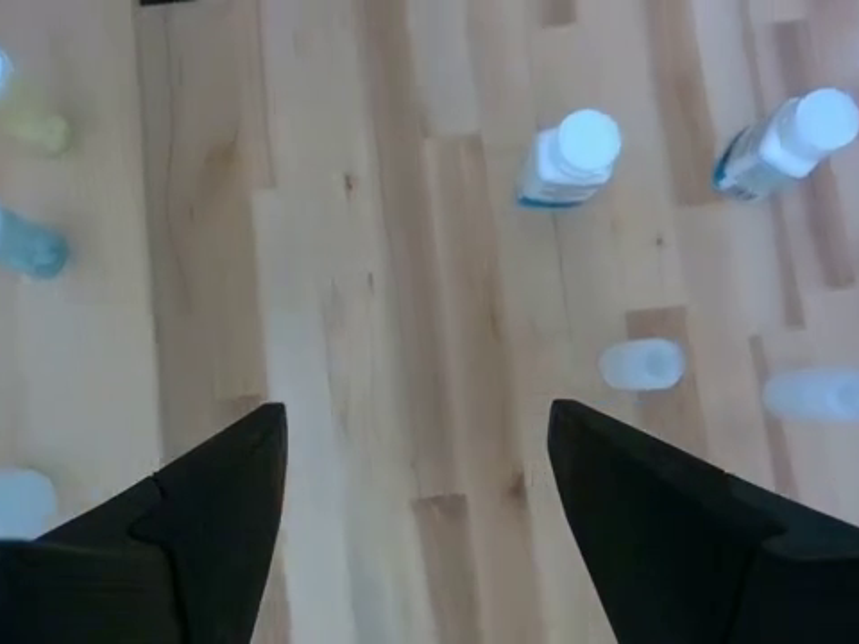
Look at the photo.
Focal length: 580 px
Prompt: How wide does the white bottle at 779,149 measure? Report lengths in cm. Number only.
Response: 4.6

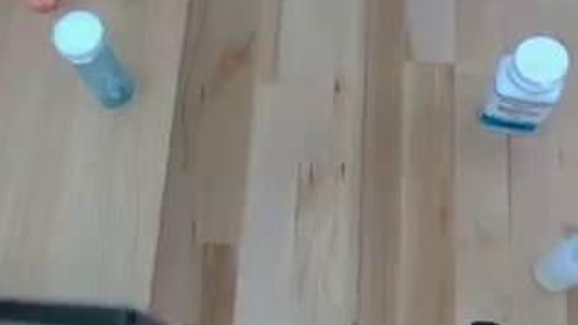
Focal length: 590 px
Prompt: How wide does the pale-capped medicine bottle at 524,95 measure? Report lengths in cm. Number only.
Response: 5.0

